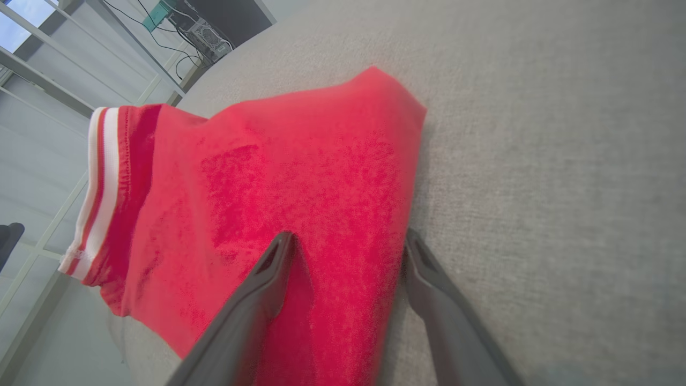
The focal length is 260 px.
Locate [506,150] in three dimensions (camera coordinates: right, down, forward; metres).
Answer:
(0.057, -0.014, 0.091)

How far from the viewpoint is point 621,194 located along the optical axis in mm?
67

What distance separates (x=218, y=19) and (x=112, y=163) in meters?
1.092

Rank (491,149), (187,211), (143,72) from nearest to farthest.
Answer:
(491,149)
(187,211)
(143,72)

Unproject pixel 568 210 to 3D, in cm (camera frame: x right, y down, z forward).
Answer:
(6.4, 0.5, 7.3)

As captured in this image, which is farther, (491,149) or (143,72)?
(143,72)

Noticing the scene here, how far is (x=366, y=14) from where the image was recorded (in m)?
0.210

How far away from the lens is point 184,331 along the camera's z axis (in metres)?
0.126

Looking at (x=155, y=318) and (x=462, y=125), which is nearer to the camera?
(x=462, y=125)

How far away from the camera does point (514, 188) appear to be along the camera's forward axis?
0.084 meters

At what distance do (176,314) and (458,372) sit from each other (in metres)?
0.135

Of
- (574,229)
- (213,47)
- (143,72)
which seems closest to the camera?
(574,229)

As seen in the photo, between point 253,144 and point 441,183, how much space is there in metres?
0.083

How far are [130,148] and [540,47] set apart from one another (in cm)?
21.6

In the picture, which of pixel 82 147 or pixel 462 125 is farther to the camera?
pixel 82 147

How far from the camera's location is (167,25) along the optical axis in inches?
39.44

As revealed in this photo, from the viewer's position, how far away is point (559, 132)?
8.4 centimetres

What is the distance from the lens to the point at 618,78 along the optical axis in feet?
0.265

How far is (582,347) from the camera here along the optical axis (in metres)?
0.060

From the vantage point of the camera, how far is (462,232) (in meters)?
0.087

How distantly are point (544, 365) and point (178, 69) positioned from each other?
5.835 feet

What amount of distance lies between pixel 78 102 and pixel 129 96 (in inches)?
8.91

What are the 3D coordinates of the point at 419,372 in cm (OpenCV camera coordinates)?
(2.3, 5.4, 7.7)
